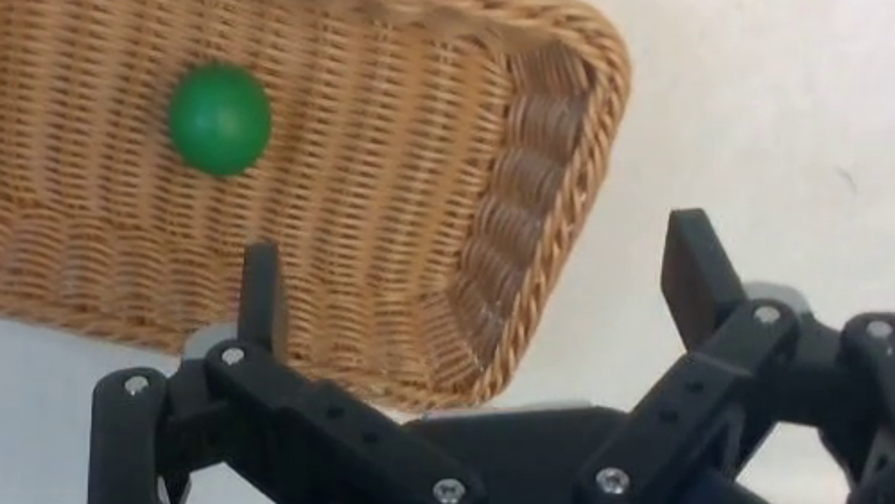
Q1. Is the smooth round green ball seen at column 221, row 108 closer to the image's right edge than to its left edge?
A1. No

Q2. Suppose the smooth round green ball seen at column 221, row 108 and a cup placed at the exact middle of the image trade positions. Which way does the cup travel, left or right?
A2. Left

